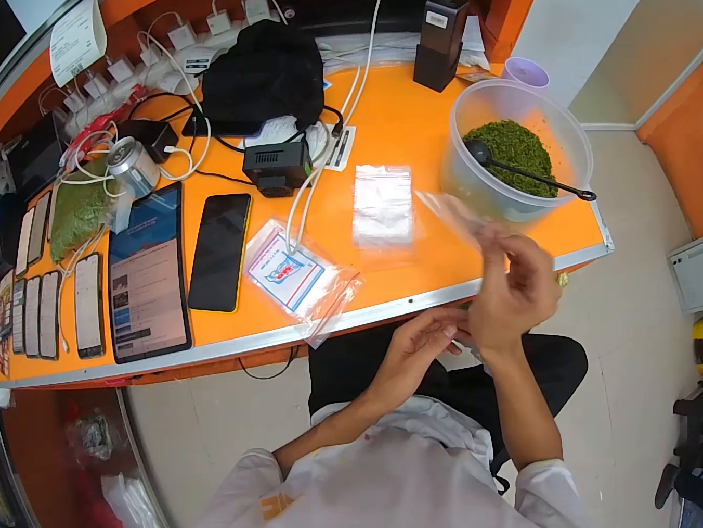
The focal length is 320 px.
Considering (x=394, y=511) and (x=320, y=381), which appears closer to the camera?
(x=394, y=511)

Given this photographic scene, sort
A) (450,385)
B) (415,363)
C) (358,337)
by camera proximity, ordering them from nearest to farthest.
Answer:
(415,363)
(358,337)
(450,385)

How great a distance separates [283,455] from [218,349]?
0.165m

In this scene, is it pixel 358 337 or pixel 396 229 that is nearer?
pixel 396 229

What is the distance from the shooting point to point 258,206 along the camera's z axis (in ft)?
1.363

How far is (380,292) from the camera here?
1.221 feet

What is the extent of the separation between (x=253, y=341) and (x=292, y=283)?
0.291 feet

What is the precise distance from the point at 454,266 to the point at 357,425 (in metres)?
0.225

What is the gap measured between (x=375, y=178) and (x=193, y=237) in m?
0.265

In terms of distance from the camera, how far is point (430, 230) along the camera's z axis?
388 mm

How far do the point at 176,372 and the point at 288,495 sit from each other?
101.3 cm

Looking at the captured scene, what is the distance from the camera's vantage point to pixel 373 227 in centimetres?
39.2

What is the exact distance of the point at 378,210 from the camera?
0.399m

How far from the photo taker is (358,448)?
390 millimetres

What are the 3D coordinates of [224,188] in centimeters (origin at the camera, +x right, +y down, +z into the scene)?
(-18.3, -10.6, 42.1)

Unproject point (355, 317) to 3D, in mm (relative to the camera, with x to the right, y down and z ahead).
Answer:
(4, 62, 367)

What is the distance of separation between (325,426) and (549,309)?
28.8cm

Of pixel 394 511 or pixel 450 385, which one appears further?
pixel 450 385

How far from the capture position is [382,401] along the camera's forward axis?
331 mm

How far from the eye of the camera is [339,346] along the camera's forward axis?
1.941 feet

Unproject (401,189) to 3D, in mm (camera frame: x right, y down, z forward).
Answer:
(64, -97, 406)

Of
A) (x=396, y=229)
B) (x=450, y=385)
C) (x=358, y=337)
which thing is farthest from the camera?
(x=450, y=385)

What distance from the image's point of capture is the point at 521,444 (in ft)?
1.046
